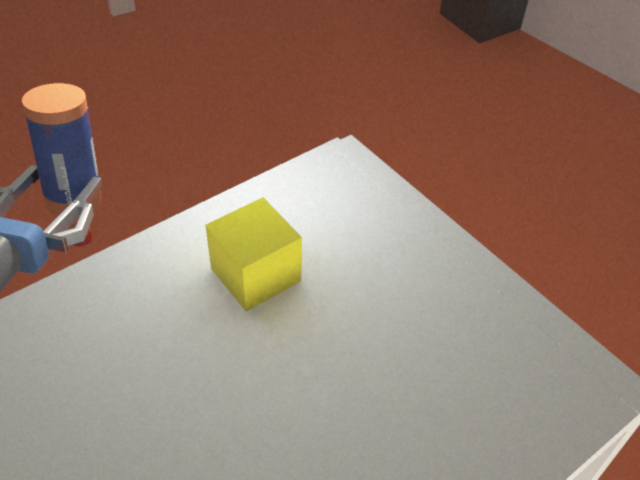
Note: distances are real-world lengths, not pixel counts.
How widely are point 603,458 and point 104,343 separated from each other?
27.0cm

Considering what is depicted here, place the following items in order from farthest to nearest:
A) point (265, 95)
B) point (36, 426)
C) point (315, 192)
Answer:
point (265, 95)
point (315, 192)
point (36, 426)

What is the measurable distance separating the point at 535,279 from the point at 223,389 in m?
1.866

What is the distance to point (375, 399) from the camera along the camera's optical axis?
34.7 centimetres

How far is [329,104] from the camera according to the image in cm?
260.8

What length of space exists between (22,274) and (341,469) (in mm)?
1923

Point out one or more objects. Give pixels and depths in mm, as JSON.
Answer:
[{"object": "bottle", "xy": [61, 146], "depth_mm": 828}]

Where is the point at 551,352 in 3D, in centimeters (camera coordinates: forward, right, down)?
(36.8, 11.9, 5.8)

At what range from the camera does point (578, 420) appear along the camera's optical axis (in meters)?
0.343

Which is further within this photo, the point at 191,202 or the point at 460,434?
the point at 191,202

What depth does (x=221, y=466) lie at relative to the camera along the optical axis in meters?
0.322

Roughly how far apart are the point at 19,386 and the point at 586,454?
0.271 m

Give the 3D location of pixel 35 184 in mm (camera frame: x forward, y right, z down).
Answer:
(2287, -909, -177)

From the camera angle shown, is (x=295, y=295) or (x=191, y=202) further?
(x=191, y=202)

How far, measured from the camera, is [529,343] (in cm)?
37.2

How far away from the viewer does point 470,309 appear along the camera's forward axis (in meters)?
0.385

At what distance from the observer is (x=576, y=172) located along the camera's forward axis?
2.402 m

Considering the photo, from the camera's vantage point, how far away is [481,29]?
2.853m
